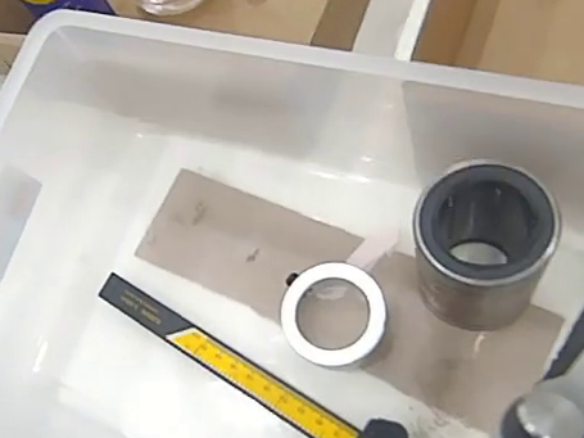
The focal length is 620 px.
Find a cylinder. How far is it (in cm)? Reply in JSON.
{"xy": [487, 224], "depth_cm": 25.2}
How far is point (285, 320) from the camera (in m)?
0.29
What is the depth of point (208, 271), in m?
0.34
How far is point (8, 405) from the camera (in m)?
0.34
